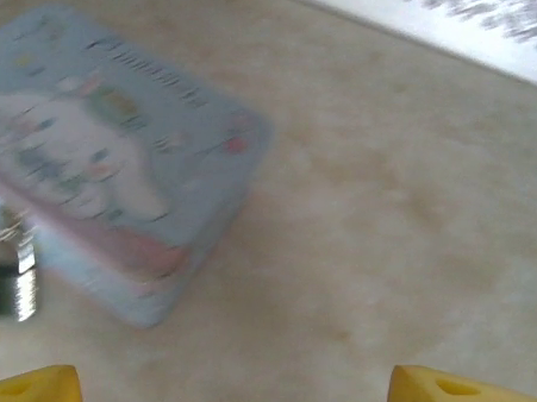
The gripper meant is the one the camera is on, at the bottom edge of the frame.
**Question:** Estimate the straight-line distance from the gripper tips to the tin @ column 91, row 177.
**Answer:** 0.164 m

**Question:** how far left or right do the fingers have to go to be in line with the padlock
**Answer:** Left 0.118 m

